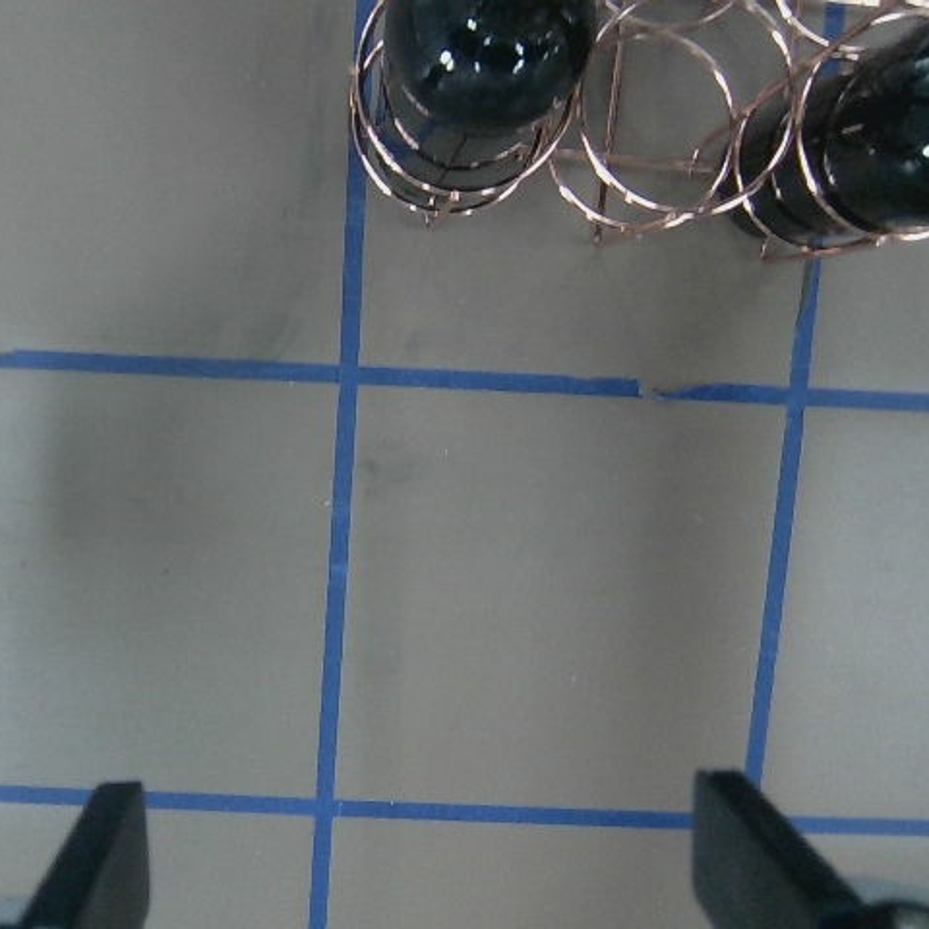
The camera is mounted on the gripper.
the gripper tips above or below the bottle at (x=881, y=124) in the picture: below
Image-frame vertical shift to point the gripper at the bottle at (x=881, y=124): up
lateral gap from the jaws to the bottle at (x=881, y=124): right by 18cm
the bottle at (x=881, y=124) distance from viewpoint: 31cm
